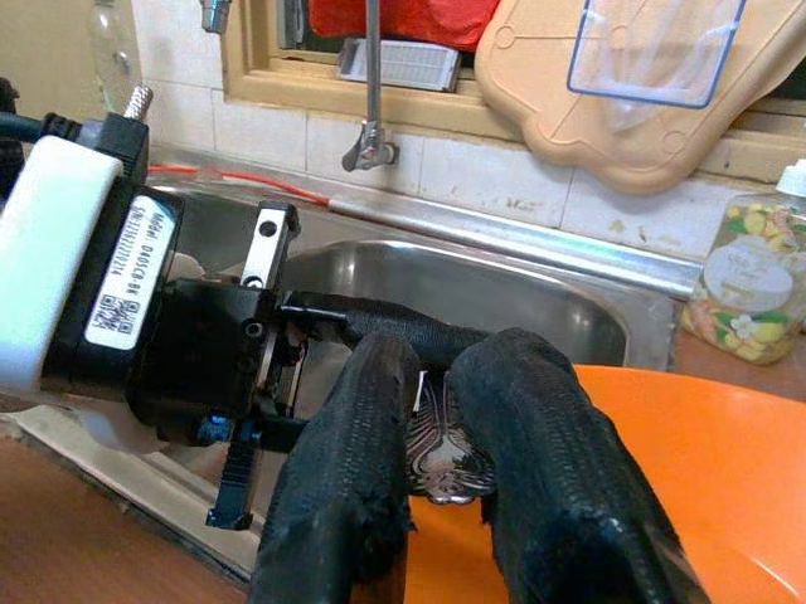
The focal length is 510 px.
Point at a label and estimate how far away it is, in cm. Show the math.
Location: (126, 272)
Endpoints: (107, 346), (157, 203)
Size in the image = √((157 − 107)² + (346 − 203)²) = 151 px
True size ≈ 3.1 cm
Distance from the camera = focal length × true size ÷ size in the image = 510 × 3.1 ÷ 151 = 10.5 cm
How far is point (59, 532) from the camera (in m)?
0.219
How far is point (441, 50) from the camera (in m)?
0.618
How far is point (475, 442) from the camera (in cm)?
8.8
